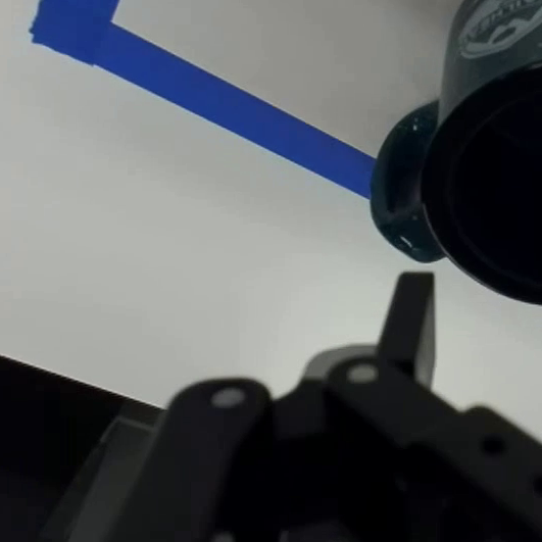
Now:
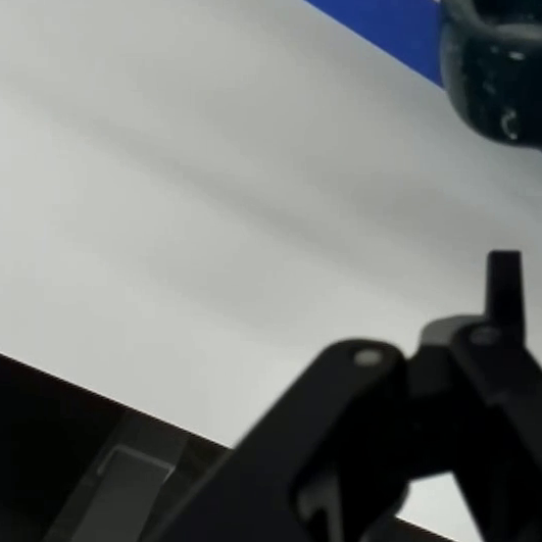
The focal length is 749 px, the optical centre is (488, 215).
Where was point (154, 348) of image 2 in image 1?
[155, 358]
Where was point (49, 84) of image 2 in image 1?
[72, 193]
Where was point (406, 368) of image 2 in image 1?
on the gripper
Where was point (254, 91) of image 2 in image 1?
[217, 193]
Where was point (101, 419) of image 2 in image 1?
[103, 399]
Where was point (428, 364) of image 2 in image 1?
on the gripper
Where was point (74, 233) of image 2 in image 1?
[91, 285]
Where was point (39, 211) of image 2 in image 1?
[65, 272]
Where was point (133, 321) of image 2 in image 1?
[138, 341]
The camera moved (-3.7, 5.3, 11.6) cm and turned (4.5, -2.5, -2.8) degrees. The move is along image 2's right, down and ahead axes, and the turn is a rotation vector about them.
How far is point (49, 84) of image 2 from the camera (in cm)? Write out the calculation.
Match in image 1: (72, 193)
Lens distortion: small
With the camera's turn undone = (72, 193) rotated by (-4.5, 2.5, 2.8) degrees = (114, 233)
Shift in y = 233 - 84 = 149 px
Pixels from centre = 233 - 215 = 18 px
Depth = (focal length · move down - pixels from centre · move ahead) / shift = (749 · 5.3 - 18 · 11.6) / 149 = (3969.7 - 208.8) / 149 = 3760.9 / 149 = 25.2 cm
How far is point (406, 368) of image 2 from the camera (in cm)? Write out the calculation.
Match in image 1: it moves with the camera, so can't triangulate
Depth ≈ 12.1 cm
